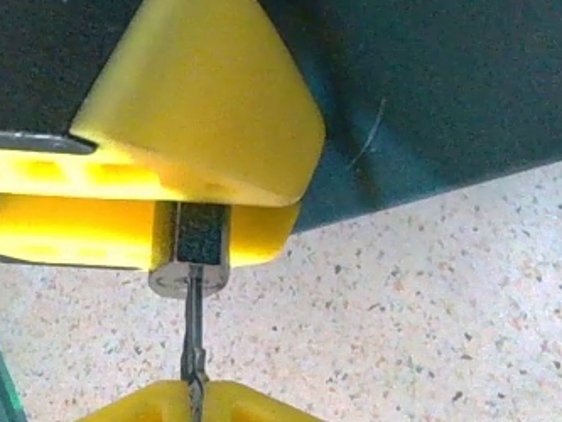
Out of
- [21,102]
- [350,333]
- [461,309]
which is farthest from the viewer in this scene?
[350,333]

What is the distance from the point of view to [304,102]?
0.10m

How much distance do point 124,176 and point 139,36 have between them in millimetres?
20

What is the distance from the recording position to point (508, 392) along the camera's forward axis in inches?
9.62

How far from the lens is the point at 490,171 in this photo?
9.4 centimetres

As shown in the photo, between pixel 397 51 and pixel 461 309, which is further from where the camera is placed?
pixel 461 309

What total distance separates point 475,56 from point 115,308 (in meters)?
0.32

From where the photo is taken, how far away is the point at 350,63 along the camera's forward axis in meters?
0.10

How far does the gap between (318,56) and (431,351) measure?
181mm

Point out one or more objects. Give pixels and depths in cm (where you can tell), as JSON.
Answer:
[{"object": "key", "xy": [191, 351]}, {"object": "padlock", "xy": [196, 237], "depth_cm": 10.4}]

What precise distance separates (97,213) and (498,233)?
0.605 ft

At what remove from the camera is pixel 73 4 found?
0.266 feet

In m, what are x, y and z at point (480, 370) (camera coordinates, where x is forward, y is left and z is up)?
(0.252, -0.070, -0.057)

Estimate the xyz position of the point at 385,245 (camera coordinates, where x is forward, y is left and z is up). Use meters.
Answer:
(0.290, -0.043, -0.014)

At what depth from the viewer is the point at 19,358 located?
40.8 centimetres

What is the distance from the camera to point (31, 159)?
0.09m

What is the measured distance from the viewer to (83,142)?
0.08 m

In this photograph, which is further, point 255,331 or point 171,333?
point 171,333
